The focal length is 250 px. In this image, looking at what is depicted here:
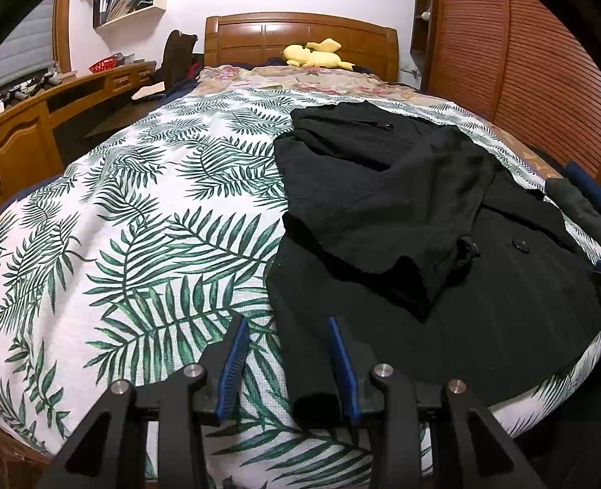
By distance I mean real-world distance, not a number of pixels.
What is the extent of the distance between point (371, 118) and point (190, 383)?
594mm

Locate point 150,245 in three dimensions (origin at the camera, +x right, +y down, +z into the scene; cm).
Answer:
(-12.1, -0.1, 18.0)

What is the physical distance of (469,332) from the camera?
0.403 feet

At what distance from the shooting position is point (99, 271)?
0.15 m

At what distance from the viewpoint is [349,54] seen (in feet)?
4.85

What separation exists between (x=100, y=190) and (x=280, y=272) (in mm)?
221

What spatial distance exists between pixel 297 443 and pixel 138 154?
0.40 m

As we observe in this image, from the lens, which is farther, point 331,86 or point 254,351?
point 331,86

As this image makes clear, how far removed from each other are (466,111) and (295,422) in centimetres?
120.2

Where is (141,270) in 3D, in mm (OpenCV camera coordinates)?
(-113, 18, 154)

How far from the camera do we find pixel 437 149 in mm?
300

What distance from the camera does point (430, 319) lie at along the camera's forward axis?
130mm

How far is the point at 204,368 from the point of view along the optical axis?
0.07 metres

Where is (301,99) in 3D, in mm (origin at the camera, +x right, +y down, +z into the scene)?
(6, -433, 671)

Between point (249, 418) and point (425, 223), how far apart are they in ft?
0.62

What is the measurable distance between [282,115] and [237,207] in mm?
394

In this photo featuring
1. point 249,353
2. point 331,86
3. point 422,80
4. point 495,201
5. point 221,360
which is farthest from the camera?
point 422,80

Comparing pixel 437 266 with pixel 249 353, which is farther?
pixel 437 266

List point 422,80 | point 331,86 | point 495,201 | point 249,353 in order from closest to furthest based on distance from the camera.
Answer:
1. point 249,353
2. point 495,201
3. point 331,86
4. point 422,80

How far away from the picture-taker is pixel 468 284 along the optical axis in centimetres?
15.2

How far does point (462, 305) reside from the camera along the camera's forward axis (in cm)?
13.8

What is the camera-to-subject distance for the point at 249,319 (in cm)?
12.5

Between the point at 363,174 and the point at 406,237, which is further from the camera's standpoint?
the point at 363,174
